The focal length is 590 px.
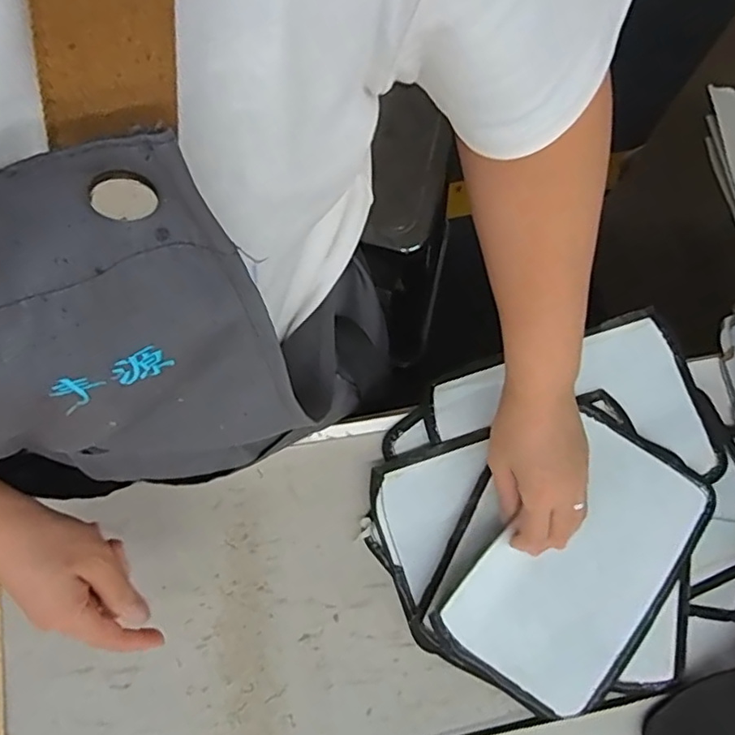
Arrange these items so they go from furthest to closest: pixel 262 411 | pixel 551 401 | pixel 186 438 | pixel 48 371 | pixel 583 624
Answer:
pixel 583 624 → pixel 551 401 → pixel 186 438 → pixel 262 411 → pixel 48 371

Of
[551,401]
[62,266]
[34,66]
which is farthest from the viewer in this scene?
[551,401]

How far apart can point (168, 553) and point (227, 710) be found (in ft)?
0.414

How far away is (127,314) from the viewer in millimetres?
166

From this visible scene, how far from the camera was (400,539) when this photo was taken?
46.9 centimetres

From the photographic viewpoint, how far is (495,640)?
445mm

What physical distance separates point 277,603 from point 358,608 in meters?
0.064

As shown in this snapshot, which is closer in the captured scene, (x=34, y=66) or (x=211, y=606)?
(x=34, y=66)

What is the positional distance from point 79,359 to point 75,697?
0.401 m

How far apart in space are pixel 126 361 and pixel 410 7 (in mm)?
132

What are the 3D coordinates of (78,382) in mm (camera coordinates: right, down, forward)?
(-88, 5, 181)

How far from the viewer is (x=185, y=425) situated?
29.7cm

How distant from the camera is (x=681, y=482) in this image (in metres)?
0.468

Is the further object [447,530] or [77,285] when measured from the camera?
[447,530]

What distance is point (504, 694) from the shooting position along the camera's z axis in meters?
0.446

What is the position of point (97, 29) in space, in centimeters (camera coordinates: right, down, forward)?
(-5.5, -6.9, 12.3)

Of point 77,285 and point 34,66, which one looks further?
point 77,285

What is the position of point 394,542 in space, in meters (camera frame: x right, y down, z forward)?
(0.022, 0.139, 0.470)

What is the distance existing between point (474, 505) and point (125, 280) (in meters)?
0.366

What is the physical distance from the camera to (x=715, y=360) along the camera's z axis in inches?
19.85

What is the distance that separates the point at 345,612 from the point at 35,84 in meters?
0.426

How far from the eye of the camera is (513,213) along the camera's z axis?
34.9 cm

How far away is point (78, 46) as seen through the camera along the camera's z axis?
0.125 m
